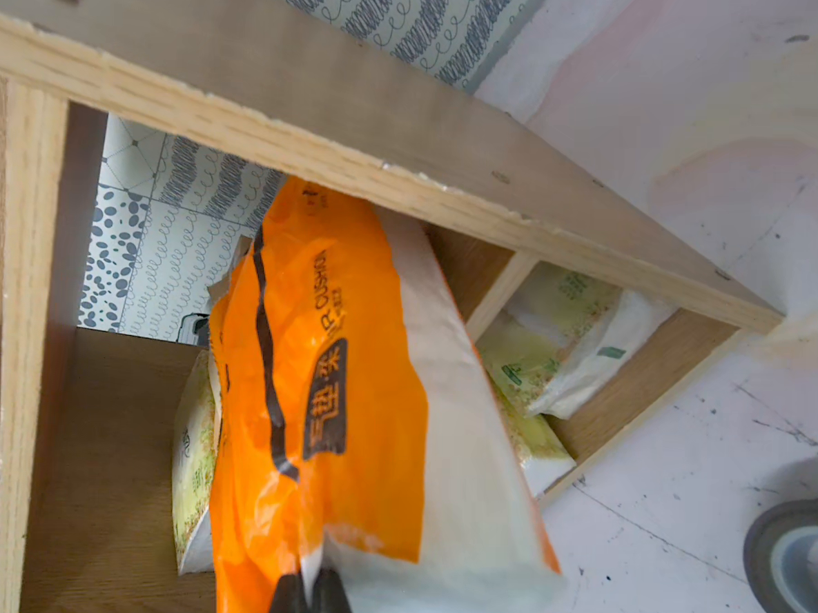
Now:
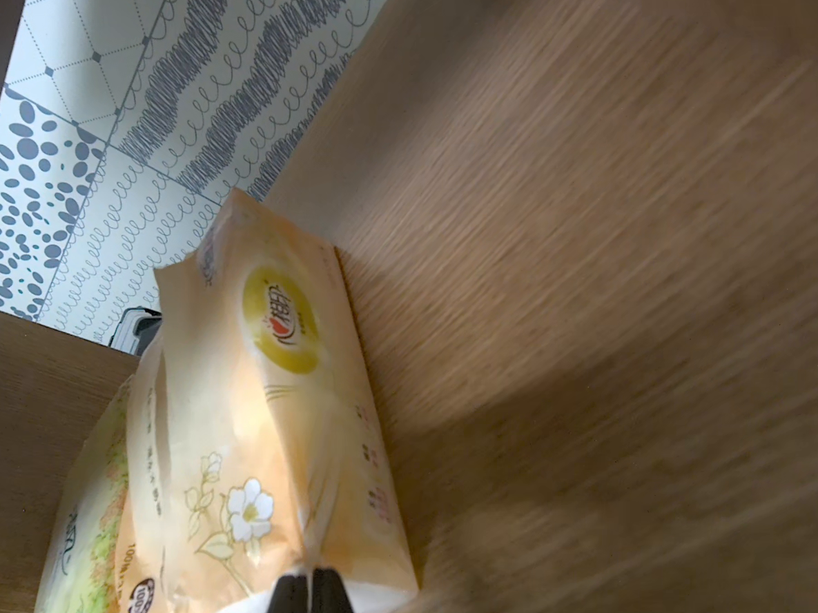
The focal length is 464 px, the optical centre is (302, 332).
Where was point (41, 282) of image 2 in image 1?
[116, 309]
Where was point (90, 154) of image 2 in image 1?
[139, 208]
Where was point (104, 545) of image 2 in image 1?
[206, 434]
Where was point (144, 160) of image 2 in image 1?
[178, 204]
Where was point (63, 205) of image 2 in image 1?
[125, 249]
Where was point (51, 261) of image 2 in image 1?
[121, 292]
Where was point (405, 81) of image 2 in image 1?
hidden
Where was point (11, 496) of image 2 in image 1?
[143, 438]
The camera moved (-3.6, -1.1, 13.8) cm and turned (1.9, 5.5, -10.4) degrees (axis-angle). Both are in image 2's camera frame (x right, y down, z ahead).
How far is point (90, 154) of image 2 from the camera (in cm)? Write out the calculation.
Match in image 1: (139, 208)
Lens distortion: small, but non-square pixels can throw off triangulation
Estimated depth ≈ 43.5 cm
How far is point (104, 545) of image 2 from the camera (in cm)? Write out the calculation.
Match in image 1: (206, 434)
Lens distortion: small, but non-square pixels can throw off triangulation
Estimated depth ≈ 16.4 cm
